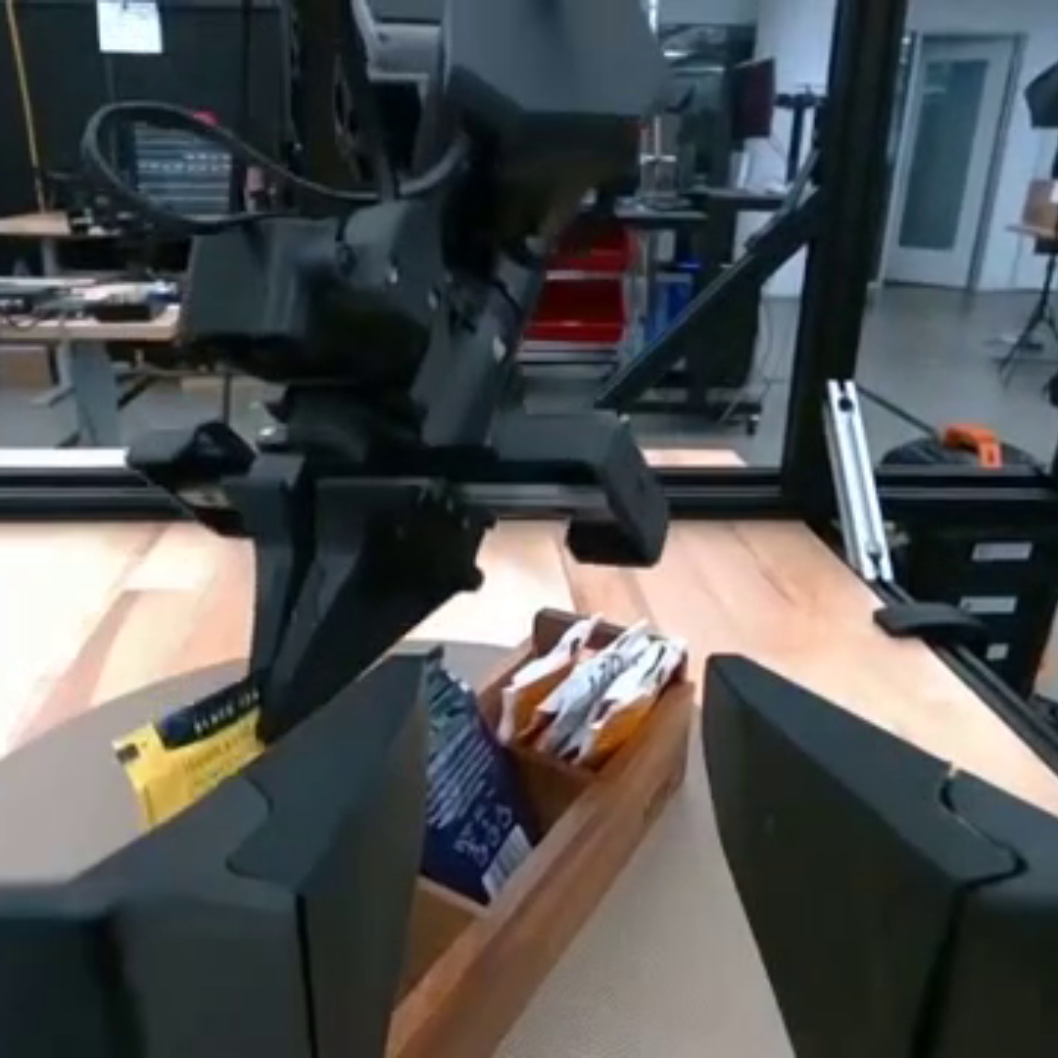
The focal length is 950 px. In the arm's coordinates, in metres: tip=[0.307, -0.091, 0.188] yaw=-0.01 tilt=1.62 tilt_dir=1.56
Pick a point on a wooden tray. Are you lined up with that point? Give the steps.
Wooden tray: at (486, 950)
Where the gripper would land if lowered vertically: below the image
Gap right in the image ≈ -0.001 m
Gap up in the image ≈ 0.119 m
Image right, in the arm's axes = (cos(yaw), sin(yaw)) = (cos(-0.01), sin(-0.01)) = (1.000, -0.010)
Image up, in the arm's axes = (-sin(yaw), cos(yaw)) = (0.010, 1.000)
Move = gap right * image right + gap up * image up = -0.001 * (1.000, -0.010) + 0.119 * (0.010, 1.000) = (0.000, 0.119) m
New position = tip + move = (0.307, -0.091) + (0.000, 0.119) = (0.307, 0.028) m
Length of the move = sqrt(0.000^2 + 0.119^2) = 0.119 m
Lined up (within 0.02 m)? 0.119 >= 0.02, so no
